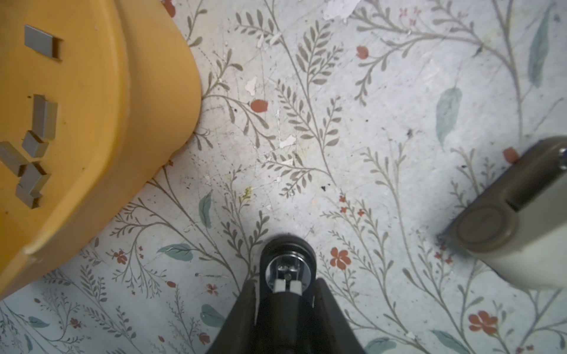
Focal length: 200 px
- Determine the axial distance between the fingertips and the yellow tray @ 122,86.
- Roughly 0.6 cm.
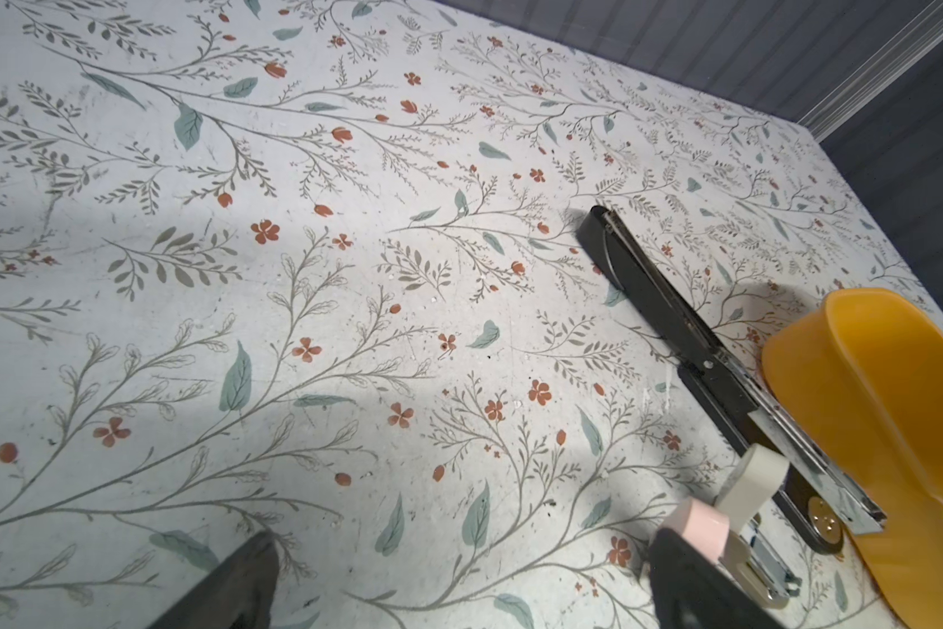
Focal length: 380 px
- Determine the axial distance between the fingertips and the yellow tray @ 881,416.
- Roughly 13.6 cm.
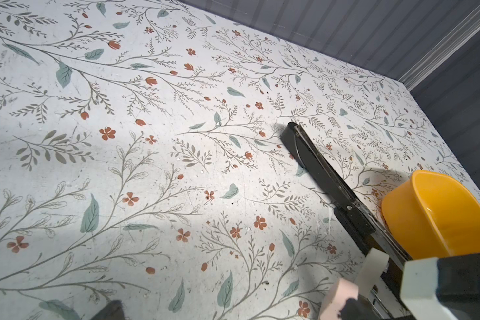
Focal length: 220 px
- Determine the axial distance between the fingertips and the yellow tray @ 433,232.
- Roughly 16.2 cm.
